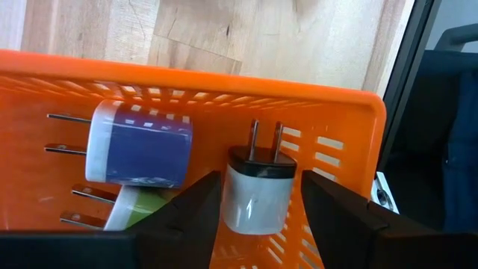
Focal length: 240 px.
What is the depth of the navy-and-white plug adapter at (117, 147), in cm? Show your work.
Real size ≈ 2.7 cm
Edge pixels: (114, 182), (122, 101)
Apparent size = √((122 − 114)² + (182 − 101)²) = 81 px
Distance from the camera = focal length × real size / apparent size = 240 × 2.7 / 81 = 8.0 cm
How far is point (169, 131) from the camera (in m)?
0.081
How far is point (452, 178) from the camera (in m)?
0.402
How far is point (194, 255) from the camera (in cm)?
6.5
